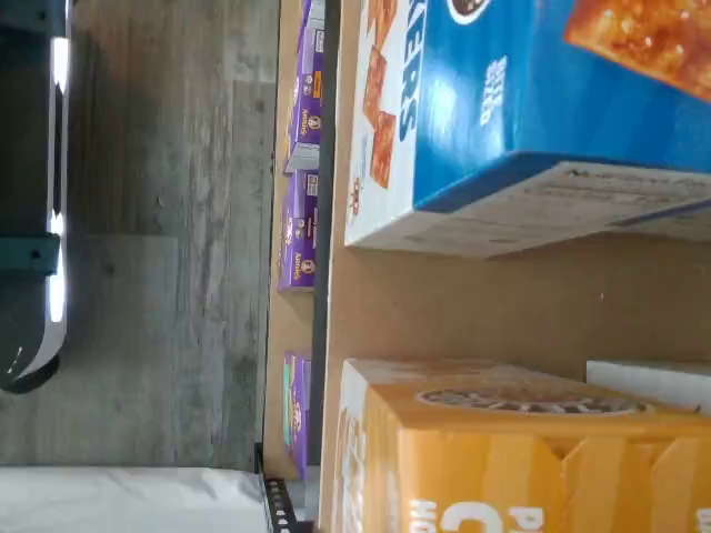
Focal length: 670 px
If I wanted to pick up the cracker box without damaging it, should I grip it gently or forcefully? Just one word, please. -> Gently
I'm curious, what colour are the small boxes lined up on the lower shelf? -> They are mostly purple.
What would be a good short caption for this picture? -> Boxed snacks on shelves
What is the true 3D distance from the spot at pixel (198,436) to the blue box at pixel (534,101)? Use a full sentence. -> A straight line from the spot at pixel (198,436) to the blue box at pixel (534,101) would be 97.4 centimetres long.
